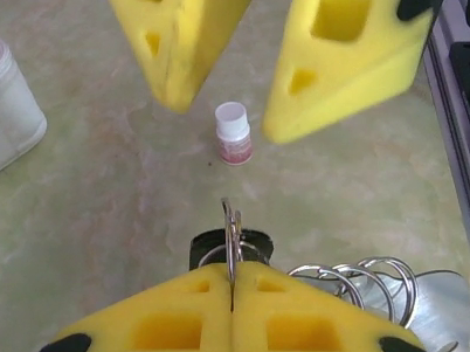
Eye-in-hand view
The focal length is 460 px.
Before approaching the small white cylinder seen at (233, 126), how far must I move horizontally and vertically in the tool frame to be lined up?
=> left 0.001 metres; down 0.117 metres
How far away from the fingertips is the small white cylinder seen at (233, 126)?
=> roughly 0.277 metres
